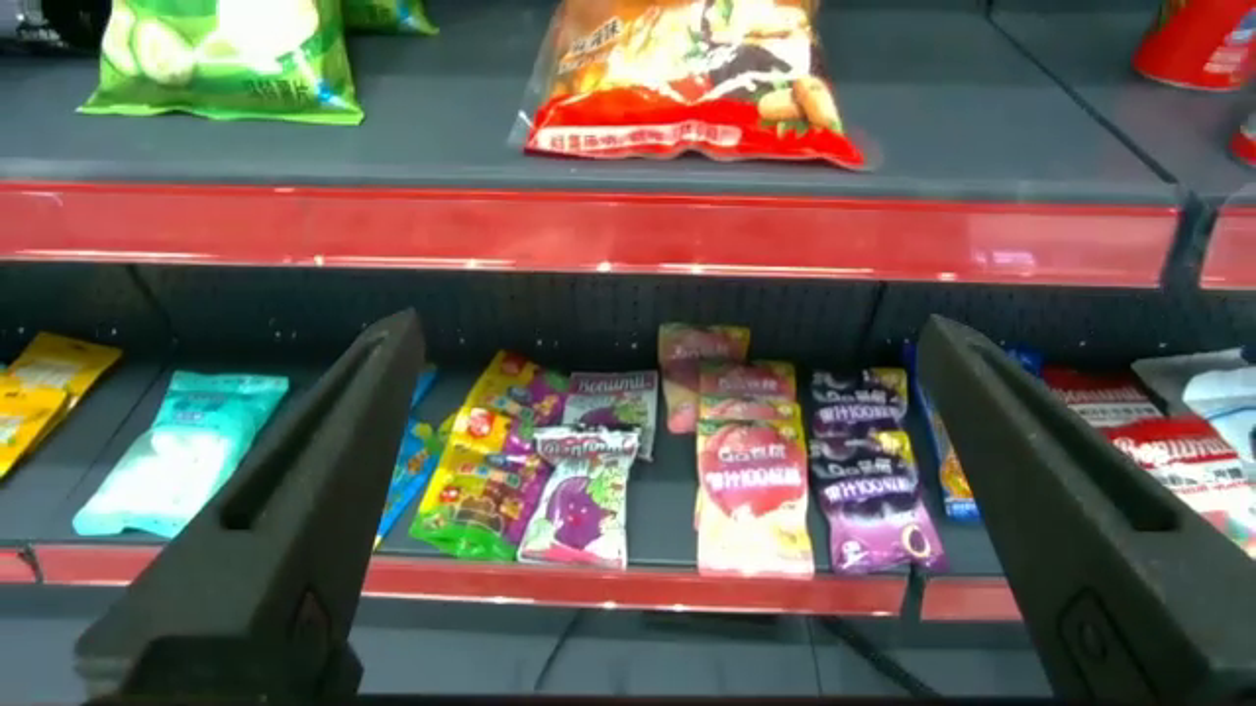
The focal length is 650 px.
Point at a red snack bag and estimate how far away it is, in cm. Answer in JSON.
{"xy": [685, 79], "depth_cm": 32.7}
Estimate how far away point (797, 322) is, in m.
0.778
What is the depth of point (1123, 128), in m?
0.381
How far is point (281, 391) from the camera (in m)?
0.752
